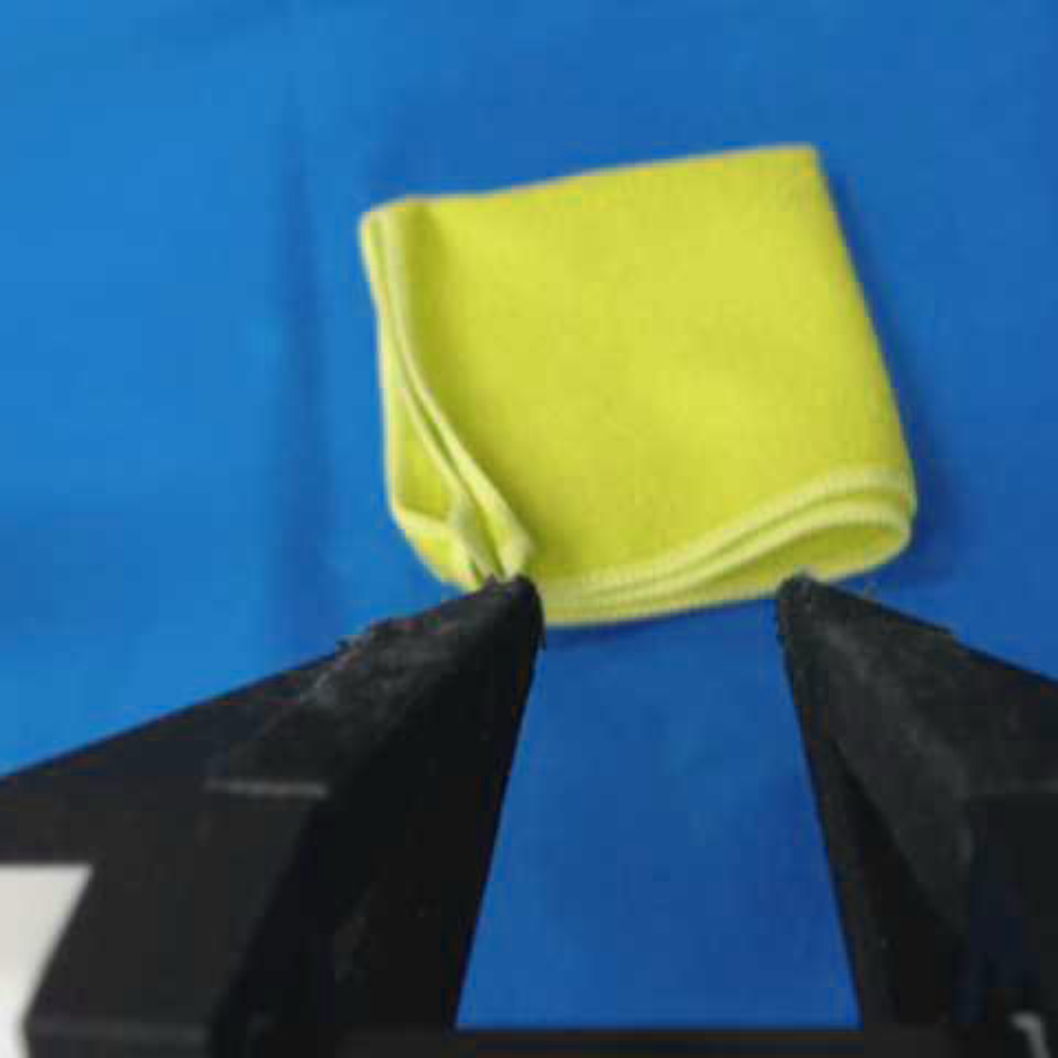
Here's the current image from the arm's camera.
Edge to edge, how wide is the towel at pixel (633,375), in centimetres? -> around 13.8 centimetres
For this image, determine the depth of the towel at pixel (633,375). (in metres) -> around 0.398 metres
